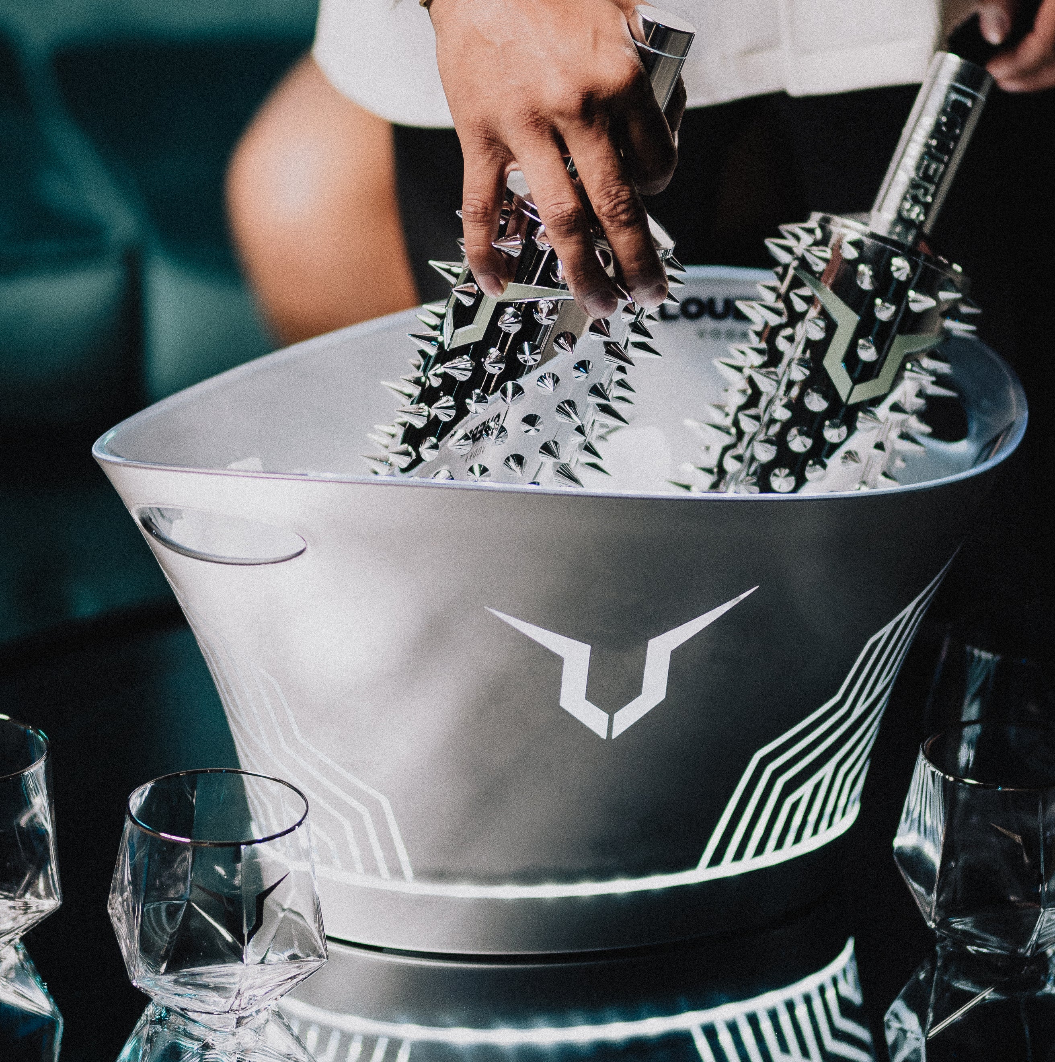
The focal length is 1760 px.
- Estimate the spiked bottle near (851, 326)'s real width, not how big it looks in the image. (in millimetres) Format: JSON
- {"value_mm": 103}
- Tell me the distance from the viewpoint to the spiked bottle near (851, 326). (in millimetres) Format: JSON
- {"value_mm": 834}
